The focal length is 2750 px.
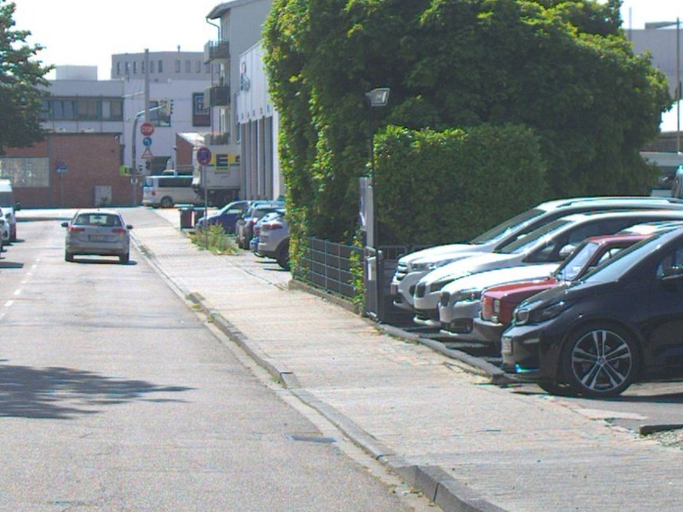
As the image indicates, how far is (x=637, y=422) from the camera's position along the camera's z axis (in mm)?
21945

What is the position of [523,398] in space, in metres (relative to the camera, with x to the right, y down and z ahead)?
(1.64, 1.28, 24.99)

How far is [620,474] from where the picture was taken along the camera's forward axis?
16.4 metres

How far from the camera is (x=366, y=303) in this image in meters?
43.4

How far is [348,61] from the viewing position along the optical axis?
43612mm

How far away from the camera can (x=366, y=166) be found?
43929mm

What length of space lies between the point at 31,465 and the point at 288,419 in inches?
205

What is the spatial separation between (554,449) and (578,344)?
5759 millimetres

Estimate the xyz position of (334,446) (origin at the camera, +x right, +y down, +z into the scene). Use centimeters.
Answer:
(-5, 140, 2043)

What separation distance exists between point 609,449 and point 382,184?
943 inches

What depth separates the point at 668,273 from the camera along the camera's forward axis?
25.2 meters

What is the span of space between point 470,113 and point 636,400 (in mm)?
17096

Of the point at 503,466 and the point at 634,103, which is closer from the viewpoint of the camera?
the point at 503,466

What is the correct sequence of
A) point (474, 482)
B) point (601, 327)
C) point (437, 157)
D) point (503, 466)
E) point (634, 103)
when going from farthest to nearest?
point (634, 103) > point (437, 157) > point (601, 327) > point (503, 466) > point (474, 482)

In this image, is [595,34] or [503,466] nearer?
[503,466]

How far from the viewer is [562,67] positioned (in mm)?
42233

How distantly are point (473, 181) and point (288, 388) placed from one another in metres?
14.0

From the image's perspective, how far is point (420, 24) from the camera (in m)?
42.4

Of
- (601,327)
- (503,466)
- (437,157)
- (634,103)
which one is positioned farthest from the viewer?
(634,103)

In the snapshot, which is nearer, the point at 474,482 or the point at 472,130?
the point at 474,482

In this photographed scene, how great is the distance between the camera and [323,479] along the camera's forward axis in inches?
681

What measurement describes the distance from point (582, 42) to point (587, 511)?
28281 millimetres

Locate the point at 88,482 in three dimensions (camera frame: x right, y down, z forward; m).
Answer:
(-1.53, 1.36, 16.58)
